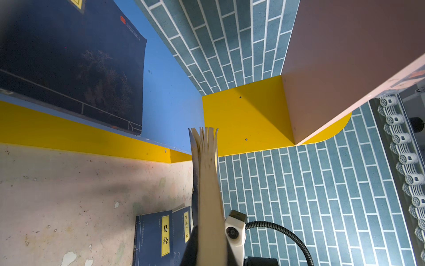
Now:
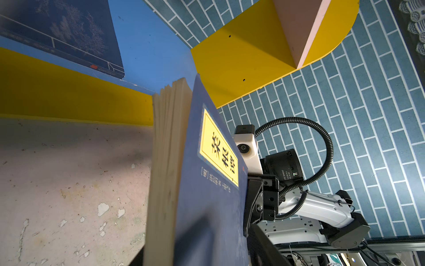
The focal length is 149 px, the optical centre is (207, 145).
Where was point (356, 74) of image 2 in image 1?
[340, 153]
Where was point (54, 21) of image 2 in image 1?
[90, 86]
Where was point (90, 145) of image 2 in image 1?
[77, 179]
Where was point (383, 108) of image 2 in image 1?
[360, 190]
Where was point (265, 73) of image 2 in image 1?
[267, 140]
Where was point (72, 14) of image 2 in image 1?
[109, 77]
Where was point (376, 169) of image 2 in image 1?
[351, 247]
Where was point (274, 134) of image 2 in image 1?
[262, 187]
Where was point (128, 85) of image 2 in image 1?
[141, 139]
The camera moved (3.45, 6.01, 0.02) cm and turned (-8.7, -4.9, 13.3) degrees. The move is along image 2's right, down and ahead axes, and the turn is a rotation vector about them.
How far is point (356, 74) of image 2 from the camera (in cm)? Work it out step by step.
Same point in image 1: (340, 153)
Lens distortion: small, but non-square pixels can throw off triangulation
Estimated depth ~ 61.2 cm
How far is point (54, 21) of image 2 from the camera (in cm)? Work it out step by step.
Same point in image 1: (90, 86)
Lens distortion: small, but non-square pixels can throw off triangulation
Estimated depth ~ 13.8 cm
